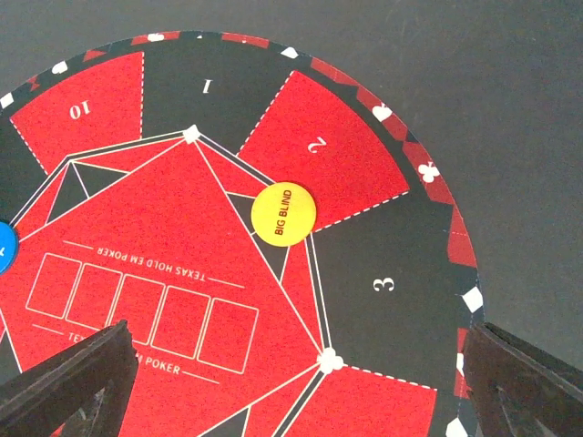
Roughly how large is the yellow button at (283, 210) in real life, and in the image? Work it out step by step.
Physical span: about 4.8 cm
Opposite edges: (283, 182), (283, 246)
Span in pixels = 246 - 182 = 64 px
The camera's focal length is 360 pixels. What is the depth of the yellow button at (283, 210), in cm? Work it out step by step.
Distance from the camera = focal length * physical span / span in pixels = 360 * 4.8 / 64 = 27.0 cm
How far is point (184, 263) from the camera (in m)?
0.27
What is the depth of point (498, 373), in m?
0.08
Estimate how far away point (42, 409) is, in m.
0.06
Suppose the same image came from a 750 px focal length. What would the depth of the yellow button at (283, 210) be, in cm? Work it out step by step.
Distance from the camera = focal length * physical span / span in pixels = 750 * 4.8 / 64 = 56.2 cm
